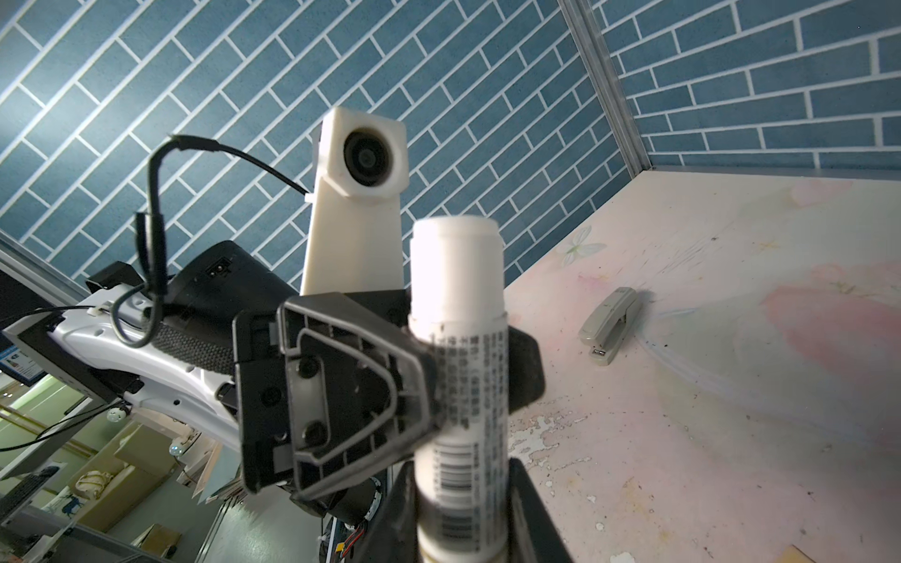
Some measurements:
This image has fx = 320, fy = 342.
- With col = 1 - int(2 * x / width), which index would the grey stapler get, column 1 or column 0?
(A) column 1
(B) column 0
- B
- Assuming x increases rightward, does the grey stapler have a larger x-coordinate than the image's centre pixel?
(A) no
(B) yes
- B
